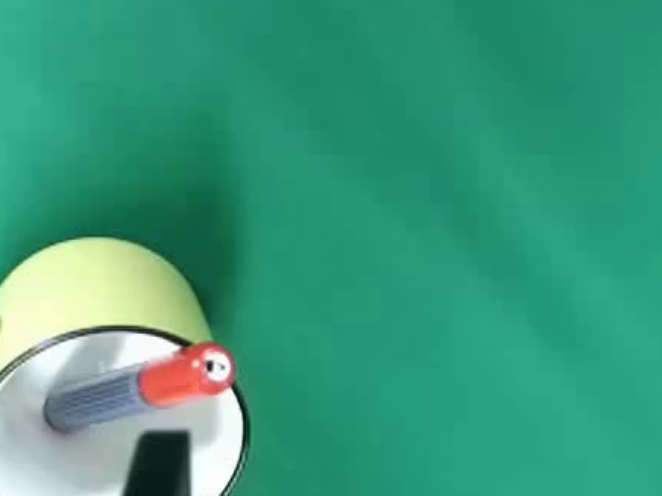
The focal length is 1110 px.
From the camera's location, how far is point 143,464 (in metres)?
0.141

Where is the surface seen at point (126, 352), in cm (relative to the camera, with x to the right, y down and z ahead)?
(-7.8, 4.0, 42.1)

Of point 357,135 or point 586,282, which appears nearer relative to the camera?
point 357,135

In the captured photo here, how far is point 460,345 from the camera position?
493 mm

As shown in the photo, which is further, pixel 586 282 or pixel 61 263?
pixel 586 282

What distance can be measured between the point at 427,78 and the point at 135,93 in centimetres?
11.0

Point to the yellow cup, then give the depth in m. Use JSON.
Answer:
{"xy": [94, 288], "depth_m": 0.381}

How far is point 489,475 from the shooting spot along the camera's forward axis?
53.2 centimetres

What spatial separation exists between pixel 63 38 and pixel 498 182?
0.595 feet

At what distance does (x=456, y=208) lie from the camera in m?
0.461

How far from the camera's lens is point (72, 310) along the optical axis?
1.204 feet

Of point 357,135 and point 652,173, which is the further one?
point 652,173

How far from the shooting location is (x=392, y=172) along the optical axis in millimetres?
446

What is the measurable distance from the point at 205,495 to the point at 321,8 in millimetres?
180

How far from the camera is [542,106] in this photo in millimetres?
451

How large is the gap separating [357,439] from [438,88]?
0.165m

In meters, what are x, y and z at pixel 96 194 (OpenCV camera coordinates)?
(-0.089, -0.020, 0.421)

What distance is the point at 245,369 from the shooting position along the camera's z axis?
18.55 inches
